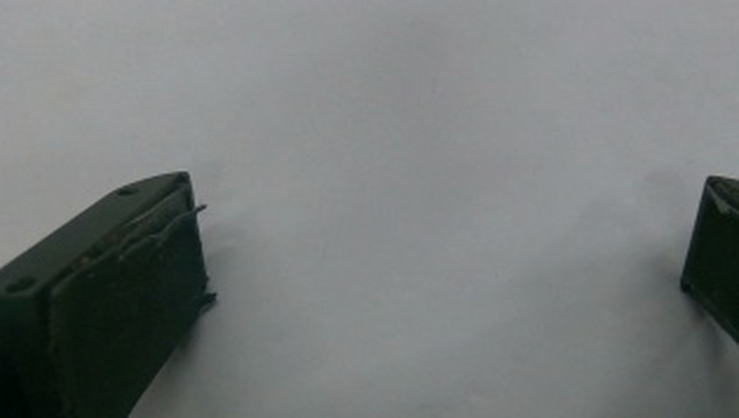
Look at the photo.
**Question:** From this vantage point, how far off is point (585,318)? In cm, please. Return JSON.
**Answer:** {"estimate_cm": 9.7}

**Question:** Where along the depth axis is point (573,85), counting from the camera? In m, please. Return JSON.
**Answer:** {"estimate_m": 0.121}

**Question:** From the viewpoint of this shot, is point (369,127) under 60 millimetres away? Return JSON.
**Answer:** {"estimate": false}

